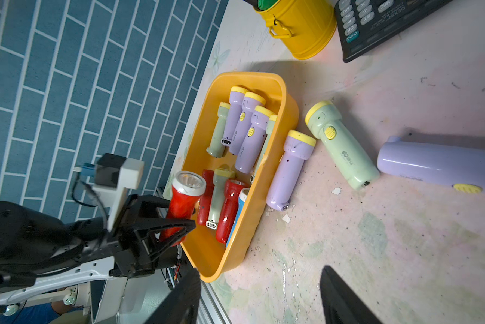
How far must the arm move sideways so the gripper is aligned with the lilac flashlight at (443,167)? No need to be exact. right 180 millimetres
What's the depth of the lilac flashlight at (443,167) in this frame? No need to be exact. about 176 millimetres
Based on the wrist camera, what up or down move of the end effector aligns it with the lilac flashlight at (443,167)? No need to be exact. up 11 millimetres
